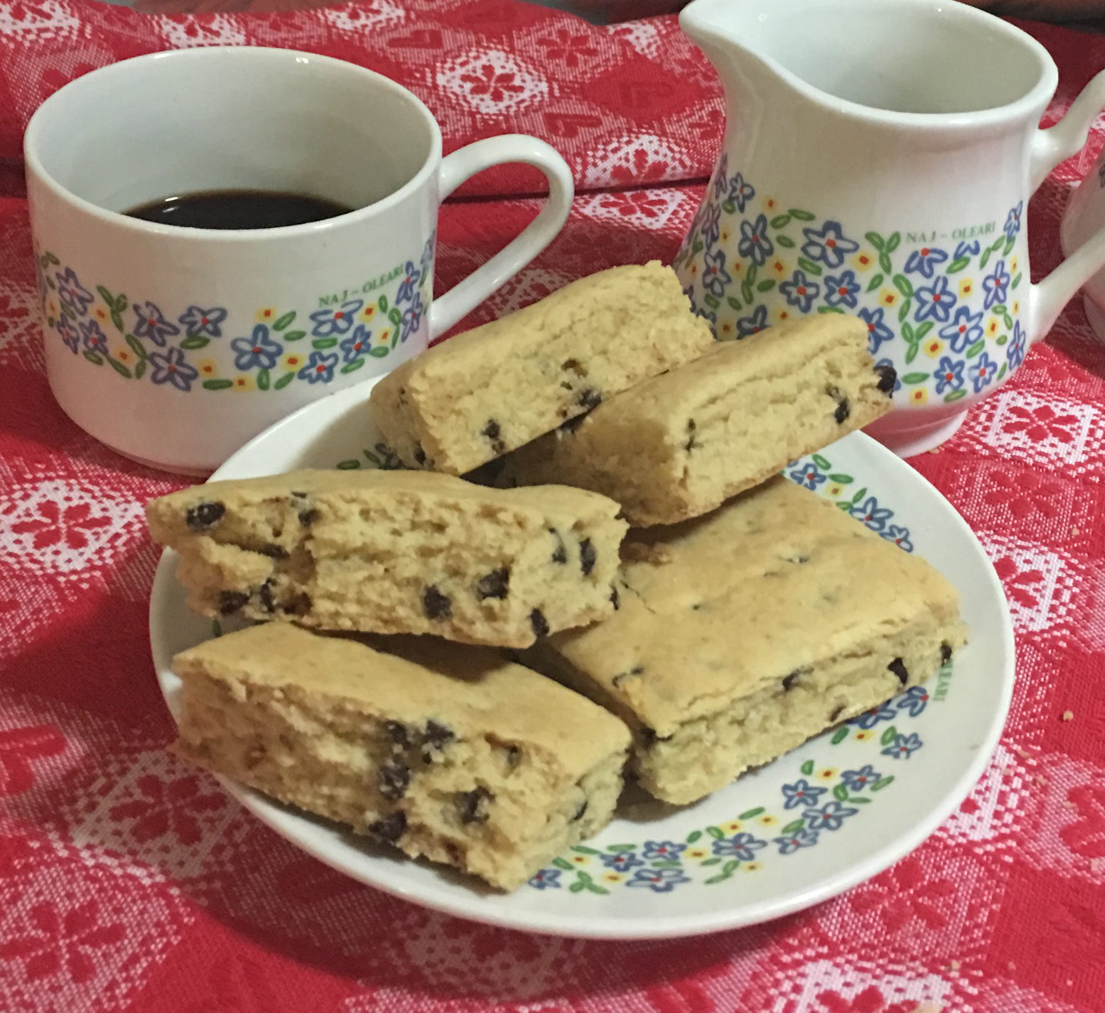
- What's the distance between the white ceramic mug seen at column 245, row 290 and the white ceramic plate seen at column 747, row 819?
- 5.4 in
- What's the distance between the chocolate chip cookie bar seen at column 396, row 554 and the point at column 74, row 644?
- 3.0 in
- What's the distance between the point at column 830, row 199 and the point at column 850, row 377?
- 1.5 in
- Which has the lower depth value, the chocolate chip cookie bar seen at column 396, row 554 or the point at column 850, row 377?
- the chocolate chip cookie bar seen at column 396, row 554
